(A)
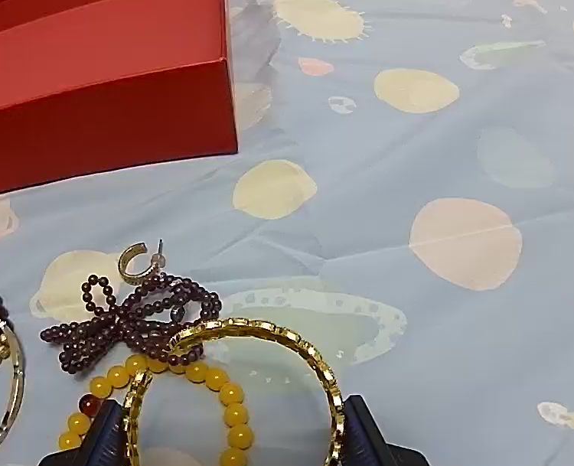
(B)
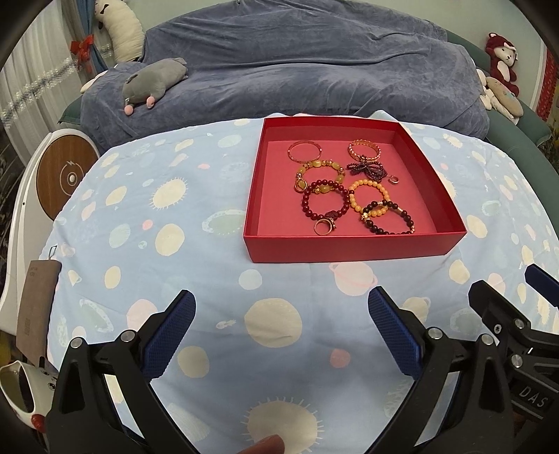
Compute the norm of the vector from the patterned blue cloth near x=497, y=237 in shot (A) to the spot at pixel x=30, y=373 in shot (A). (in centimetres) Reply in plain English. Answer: Straight line: 18.9 cm.
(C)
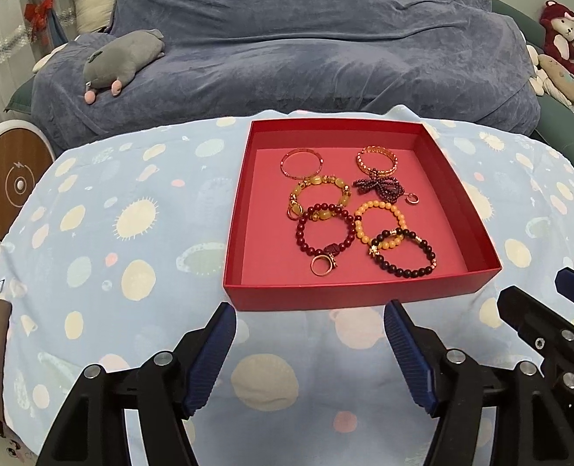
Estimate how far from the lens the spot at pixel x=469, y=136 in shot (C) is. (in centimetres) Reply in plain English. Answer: I'd say 39.9 cm.
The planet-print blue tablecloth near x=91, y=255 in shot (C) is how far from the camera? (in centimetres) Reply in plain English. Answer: Somewhere near 27.1 cm.
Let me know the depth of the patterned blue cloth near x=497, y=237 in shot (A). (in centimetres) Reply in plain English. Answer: 18.0 cm, roughly.
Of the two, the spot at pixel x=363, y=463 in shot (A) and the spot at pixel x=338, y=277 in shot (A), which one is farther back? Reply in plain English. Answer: The spot at pixel x=338, y=277 in shot (A) lies farther out.
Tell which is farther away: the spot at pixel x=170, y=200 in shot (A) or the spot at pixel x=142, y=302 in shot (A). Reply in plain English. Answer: The spot at pixel x=170, y=200 in shot (A) is further.
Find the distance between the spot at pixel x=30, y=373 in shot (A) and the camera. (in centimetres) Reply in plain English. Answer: Roughly 15.0 cm from the viewpoint.
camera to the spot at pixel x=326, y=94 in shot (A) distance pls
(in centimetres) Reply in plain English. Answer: Estimated at 24.0 cm.
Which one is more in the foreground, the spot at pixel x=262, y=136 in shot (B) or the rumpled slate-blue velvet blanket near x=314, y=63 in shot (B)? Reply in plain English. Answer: The spot at pixel x=262, y=136 in shot (B) is closest.
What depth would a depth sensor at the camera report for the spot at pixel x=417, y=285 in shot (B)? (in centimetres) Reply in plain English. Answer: 19.4 cm from the camera.
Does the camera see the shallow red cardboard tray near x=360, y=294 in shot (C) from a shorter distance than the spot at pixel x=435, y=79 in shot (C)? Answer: Yes.
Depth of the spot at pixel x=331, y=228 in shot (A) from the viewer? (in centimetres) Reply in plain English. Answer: 18.5 cm from the camera.
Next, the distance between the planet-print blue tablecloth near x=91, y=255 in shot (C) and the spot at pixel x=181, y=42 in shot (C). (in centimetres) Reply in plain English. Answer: About 120.9 cm apart.
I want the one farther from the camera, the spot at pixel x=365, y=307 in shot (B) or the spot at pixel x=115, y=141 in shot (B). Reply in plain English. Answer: The more distant is the spot at pixel x=115, y=141 in shot (B).
